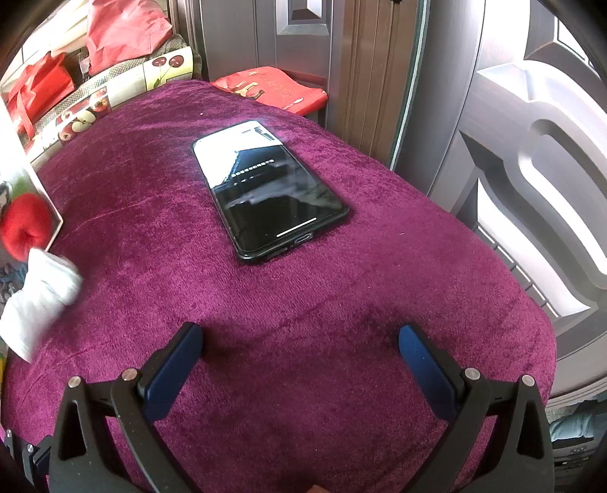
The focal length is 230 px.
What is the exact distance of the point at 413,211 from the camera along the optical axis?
5.84 inches

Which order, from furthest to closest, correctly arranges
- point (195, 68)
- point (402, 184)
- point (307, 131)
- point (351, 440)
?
point (195, 68), point (307, 131), point (402, 184), point (351, 440)

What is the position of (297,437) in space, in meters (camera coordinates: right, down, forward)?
(-0.001, 0.080, 0.081)

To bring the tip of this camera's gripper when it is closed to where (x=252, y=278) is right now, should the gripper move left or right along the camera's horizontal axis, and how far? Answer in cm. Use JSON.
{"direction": "left", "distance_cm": 2.7}

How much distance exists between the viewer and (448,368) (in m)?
0.07

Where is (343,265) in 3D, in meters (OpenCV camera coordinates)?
(0.024, 0.005, 0.130)

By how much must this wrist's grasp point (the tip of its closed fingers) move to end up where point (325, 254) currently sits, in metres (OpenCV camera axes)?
(0.013, -0.037, 0.005)

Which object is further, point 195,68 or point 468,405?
point 195,68

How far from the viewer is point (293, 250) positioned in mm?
136

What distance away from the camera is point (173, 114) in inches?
10.38

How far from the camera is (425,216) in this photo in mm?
146

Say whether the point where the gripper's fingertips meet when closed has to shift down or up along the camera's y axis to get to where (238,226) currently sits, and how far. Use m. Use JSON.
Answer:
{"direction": "up", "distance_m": 0.055}

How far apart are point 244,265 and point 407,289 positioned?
93 millimetres

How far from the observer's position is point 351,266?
129 millimetres

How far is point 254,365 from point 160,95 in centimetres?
53.4

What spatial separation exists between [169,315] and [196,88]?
43.2 cm

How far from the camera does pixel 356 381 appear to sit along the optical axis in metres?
0.10

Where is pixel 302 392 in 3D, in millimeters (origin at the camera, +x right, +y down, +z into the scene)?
(1, 61, 93)

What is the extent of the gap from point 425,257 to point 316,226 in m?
0.07

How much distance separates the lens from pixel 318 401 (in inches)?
3.56

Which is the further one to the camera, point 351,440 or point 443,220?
point 443,220

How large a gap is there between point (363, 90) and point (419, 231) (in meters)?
0.26

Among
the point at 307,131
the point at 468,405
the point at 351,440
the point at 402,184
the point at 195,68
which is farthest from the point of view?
the point at 195,68

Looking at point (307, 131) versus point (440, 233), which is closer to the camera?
point (440, 233)

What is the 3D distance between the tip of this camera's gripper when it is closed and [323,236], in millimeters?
52

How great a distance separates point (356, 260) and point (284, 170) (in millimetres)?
86

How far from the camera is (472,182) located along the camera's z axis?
332 millimetres
